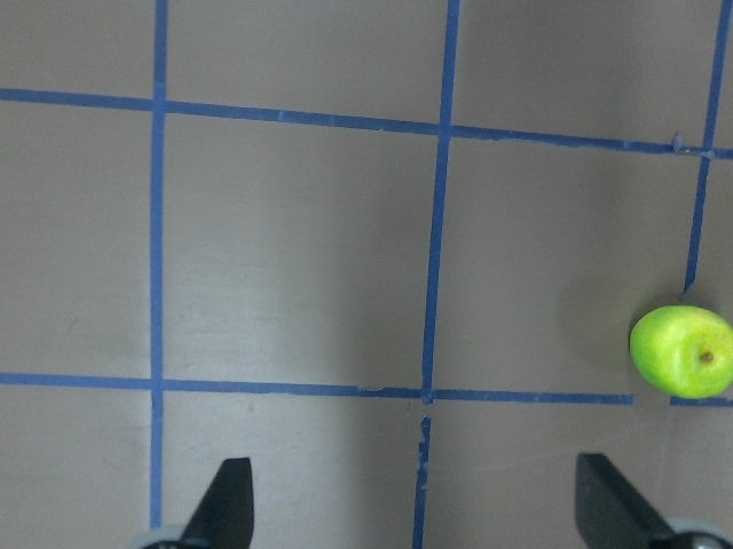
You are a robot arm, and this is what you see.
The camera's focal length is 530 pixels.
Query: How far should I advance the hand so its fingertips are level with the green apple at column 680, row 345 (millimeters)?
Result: Approximately 292 mm.
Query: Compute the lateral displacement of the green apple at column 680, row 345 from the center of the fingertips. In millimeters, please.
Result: Right 251 mm.
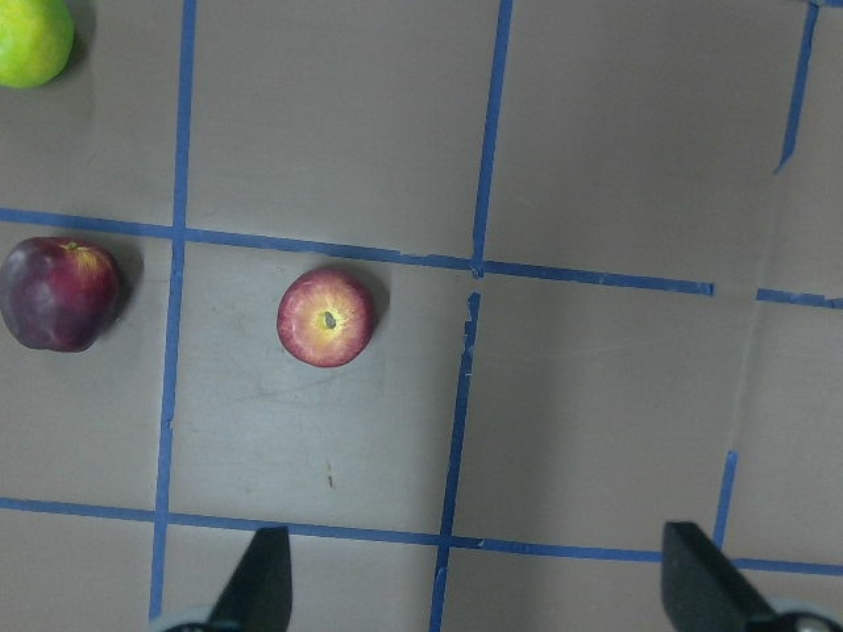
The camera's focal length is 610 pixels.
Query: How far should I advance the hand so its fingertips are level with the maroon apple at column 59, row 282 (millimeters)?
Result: Approximately 270 mm.
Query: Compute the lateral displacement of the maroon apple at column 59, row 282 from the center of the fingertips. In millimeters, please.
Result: Left 269 mm.
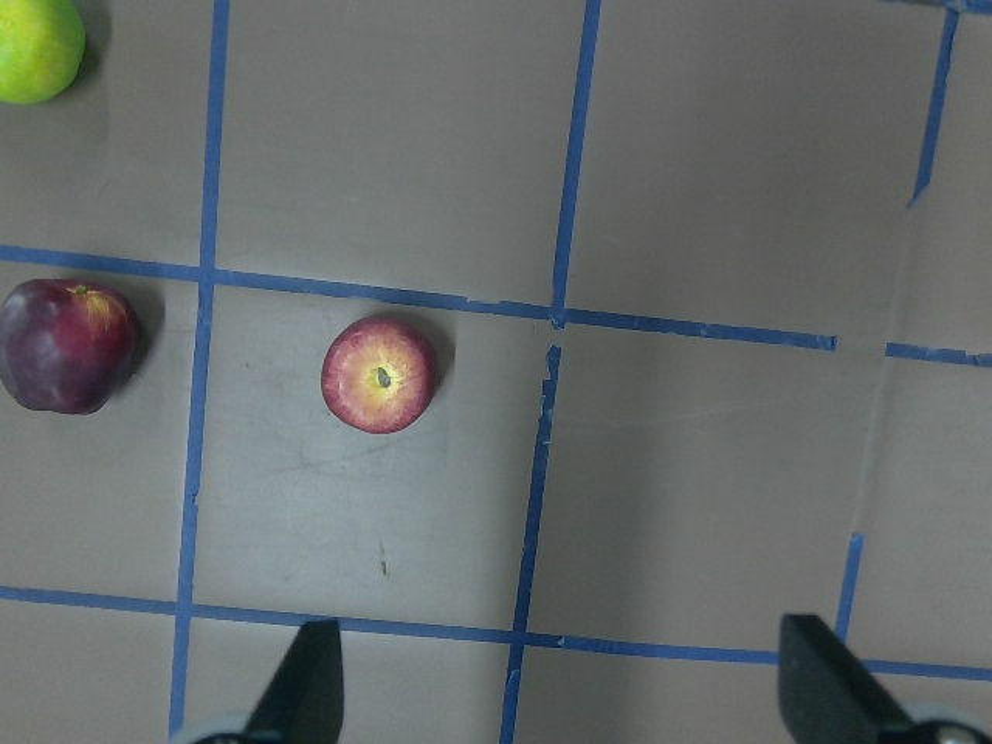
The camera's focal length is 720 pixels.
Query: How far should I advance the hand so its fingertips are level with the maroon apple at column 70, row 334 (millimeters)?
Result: Approximately 271 mm.
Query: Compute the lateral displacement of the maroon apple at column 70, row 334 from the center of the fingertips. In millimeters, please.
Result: Left 269 mm.
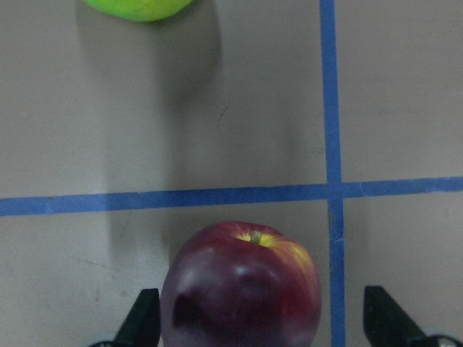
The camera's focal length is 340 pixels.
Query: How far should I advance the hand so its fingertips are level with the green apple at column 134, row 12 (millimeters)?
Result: Approximately 12 mm.
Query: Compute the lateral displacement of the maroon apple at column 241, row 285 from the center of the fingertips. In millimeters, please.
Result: Left 9 mm.
